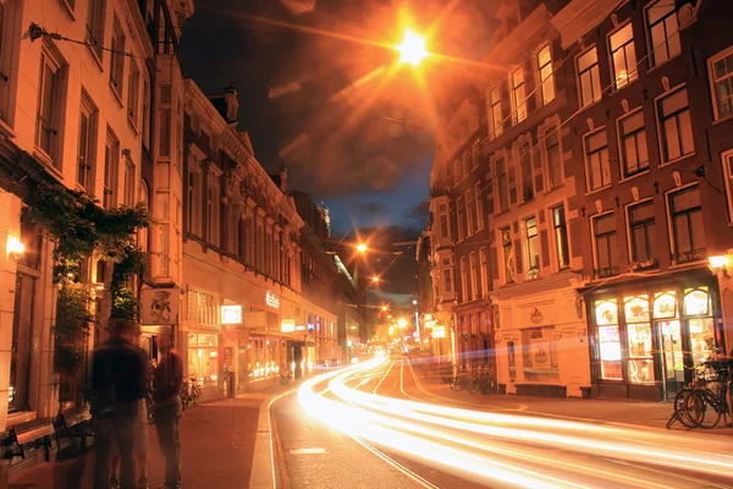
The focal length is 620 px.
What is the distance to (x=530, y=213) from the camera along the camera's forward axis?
1002 inches

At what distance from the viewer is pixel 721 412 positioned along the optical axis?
1286 centimetres

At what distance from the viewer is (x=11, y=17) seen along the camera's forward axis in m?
8.95

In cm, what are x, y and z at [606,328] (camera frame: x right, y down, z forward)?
(821, 286, 2134)

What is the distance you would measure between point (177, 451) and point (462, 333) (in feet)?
93.2

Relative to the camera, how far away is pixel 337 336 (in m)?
75.9

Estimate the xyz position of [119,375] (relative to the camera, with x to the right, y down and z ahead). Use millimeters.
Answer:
(-2563, 1361, 6465)

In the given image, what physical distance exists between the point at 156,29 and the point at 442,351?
31.0 m

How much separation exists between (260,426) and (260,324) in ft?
58.5

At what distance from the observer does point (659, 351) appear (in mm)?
19109

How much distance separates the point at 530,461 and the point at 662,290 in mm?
12031

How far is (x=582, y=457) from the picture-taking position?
9500 mm

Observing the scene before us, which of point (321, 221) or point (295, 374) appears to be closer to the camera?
point (295, 374)

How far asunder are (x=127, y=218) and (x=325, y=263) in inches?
2157

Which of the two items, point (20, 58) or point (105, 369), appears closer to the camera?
point (105, 369)

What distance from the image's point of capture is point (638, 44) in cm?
1972

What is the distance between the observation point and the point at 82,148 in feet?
41.5

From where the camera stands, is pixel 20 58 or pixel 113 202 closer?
pixel 20 58

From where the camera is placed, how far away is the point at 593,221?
22000mm

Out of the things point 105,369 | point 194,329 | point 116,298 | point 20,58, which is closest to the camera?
point 105,369

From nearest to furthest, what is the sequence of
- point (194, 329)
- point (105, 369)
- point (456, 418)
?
point (105, 369) < point (456, 418) < point (194, 329)

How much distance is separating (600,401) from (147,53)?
1802 cm

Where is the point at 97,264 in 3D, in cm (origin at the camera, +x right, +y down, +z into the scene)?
(-567, 42, 1314)
